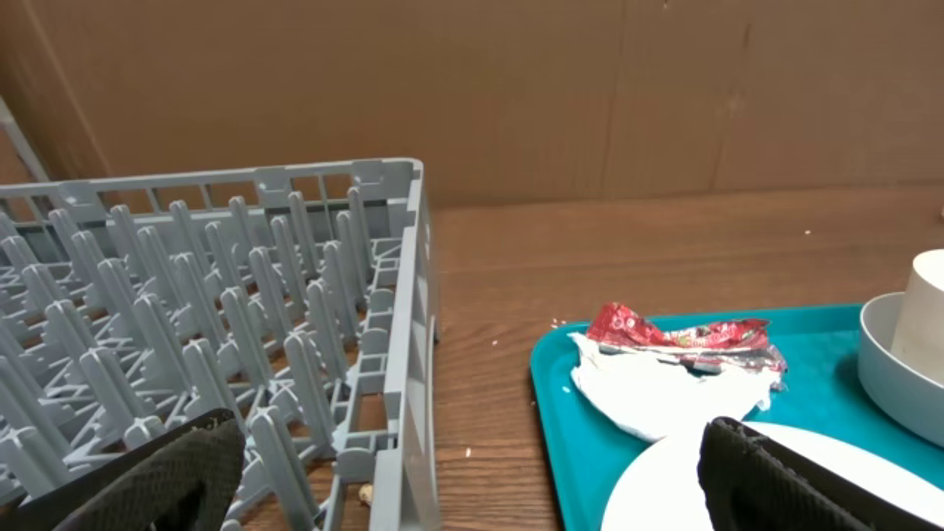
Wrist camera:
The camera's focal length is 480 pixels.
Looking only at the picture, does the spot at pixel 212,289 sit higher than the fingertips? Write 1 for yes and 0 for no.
1
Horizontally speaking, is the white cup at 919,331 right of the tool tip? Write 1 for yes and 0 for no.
1
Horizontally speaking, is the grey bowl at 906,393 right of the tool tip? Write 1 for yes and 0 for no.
1
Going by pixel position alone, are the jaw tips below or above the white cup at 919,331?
below
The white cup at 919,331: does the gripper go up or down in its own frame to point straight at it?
down
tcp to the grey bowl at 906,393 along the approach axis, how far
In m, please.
0.143 m
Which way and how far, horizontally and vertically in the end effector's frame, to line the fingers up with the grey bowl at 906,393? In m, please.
right: 0.249 m, down: 0.113 m
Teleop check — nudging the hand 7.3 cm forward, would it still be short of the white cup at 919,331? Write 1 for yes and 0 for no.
1
